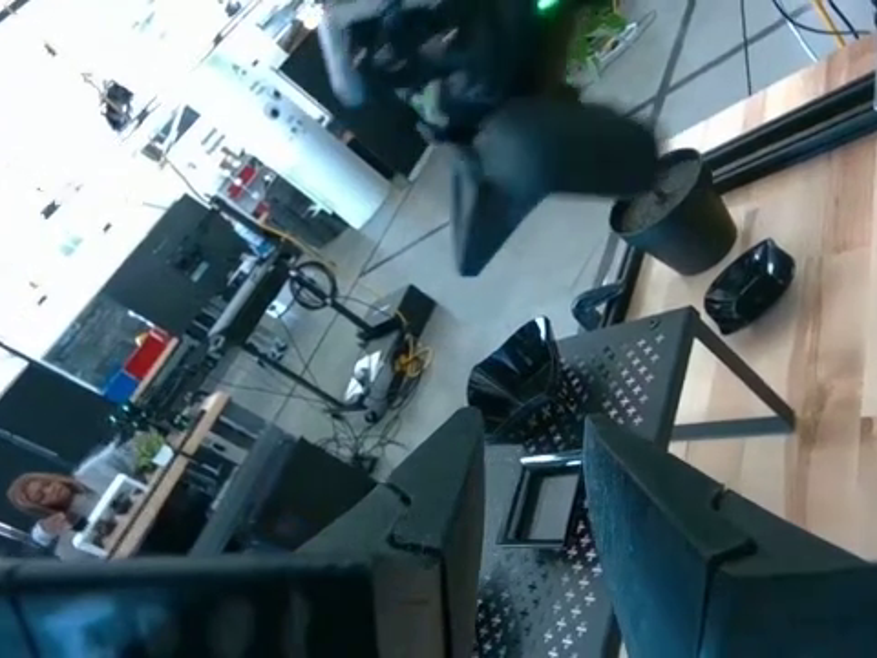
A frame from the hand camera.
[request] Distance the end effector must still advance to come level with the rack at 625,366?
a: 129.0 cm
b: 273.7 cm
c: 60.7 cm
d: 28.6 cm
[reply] d
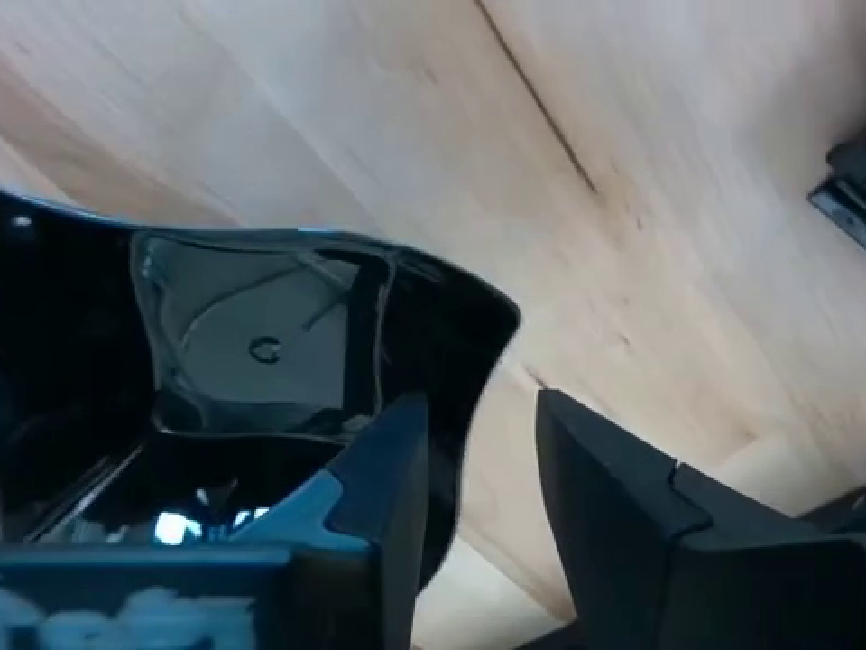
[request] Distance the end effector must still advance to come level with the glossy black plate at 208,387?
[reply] 0.9 cm
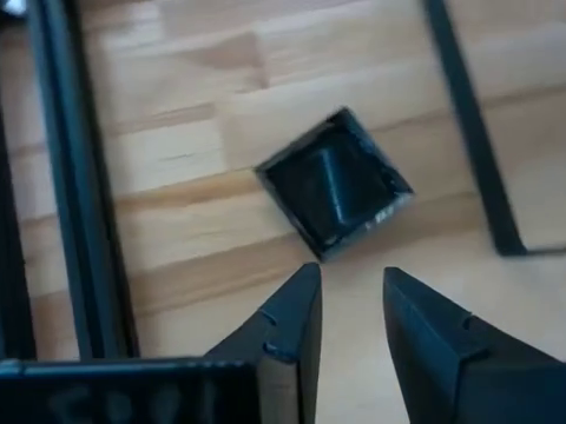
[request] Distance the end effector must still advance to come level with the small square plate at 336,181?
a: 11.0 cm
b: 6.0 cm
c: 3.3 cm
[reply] a
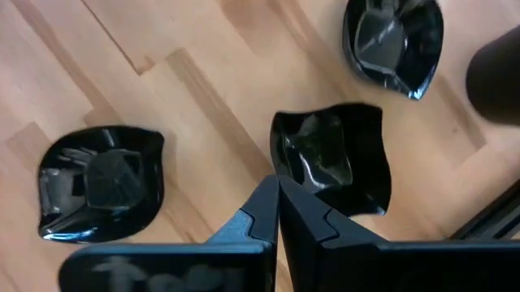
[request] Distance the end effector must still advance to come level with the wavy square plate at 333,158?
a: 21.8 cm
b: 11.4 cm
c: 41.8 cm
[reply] b
